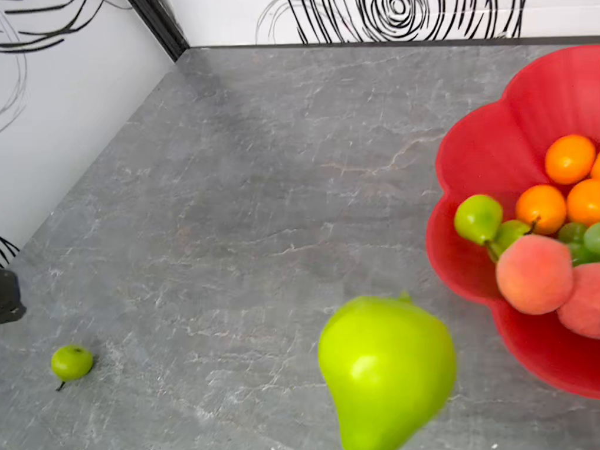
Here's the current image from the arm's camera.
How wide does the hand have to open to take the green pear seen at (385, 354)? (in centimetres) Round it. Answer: Roughly 3 cm.
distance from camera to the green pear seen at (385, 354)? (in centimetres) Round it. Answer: I'd estimate 8 cm.
